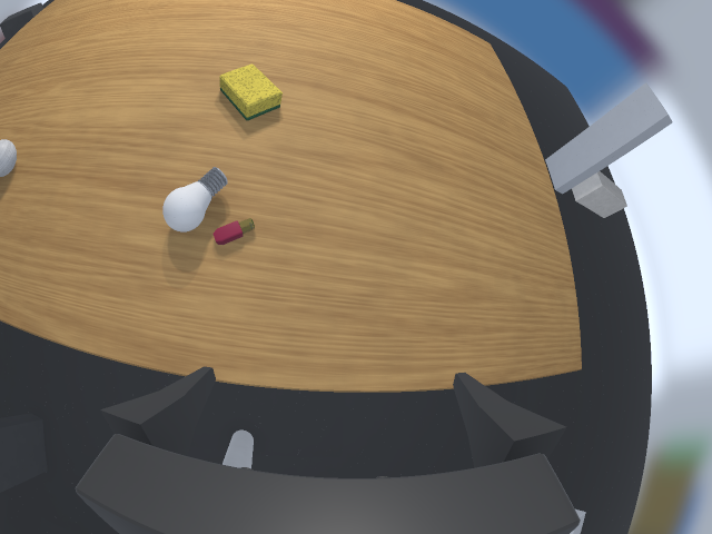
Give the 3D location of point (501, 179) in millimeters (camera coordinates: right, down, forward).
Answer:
(261, -157, 466)

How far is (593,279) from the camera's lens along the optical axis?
2032 mm

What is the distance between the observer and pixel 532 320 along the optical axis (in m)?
0.393

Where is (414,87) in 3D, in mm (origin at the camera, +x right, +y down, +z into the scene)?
(111, -340, 474)

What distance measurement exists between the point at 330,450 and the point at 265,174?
3.786 feet

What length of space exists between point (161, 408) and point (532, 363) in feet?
1.495

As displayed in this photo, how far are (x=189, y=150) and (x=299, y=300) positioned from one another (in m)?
0.235

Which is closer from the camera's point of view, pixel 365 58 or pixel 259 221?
pixel 259 221

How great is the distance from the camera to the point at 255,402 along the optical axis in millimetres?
1042

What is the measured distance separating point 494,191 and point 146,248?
51.0 centimetres

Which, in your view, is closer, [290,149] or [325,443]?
[290,149]

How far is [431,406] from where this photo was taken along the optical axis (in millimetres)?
1258

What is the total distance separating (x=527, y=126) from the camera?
0.585 metres

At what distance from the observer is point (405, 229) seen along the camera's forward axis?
1.196 feet

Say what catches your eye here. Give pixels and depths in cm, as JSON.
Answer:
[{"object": "plug", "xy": [233, 231], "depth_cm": 28.4}, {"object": "bulb", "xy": [193, 200], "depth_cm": 25.0}, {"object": "sponge", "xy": [250, 91], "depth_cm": 32.4}]

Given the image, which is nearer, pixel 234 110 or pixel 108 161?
pixel 108 161

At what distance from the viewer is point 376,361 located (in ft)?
0.995

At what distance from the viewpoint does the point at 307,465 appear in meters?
1.017
